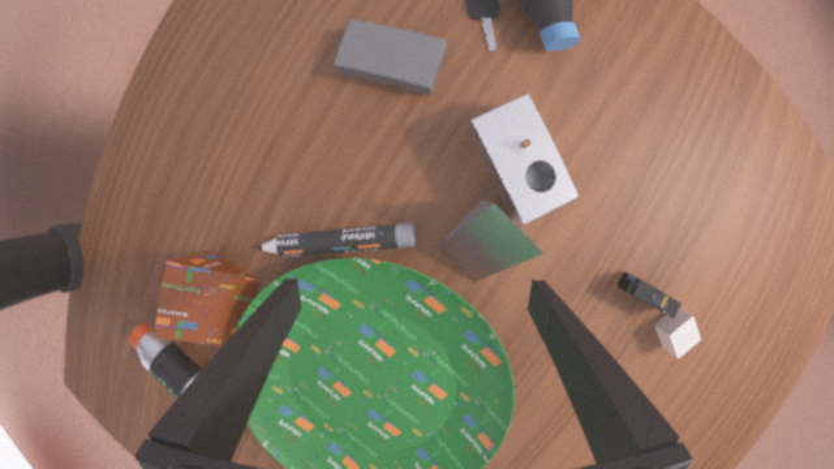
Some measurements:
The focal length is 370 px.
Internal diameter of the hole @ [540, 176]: 2 centimetres
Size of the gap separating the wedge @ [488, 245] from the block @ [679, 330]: 16 centimetres
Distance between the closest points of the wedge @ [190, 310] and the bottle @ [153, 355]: 3 centimetres
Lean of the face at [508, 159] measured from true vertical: 90 deg
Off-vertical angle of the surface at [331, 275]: 56 deg
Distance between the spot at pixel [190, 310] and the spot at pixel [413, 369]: 20 centimetres
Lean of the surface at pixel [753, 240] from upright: 90 deg
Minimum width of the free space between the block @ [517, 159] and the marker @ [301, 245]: 7 centimetres
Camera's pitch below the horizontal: 82 deg
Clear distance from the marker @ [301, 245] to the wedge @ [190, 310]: 3 centimetres
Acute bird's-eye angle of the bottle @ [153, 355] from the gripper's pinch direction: 36 deg
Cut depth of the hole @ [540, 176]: 4 centimetres
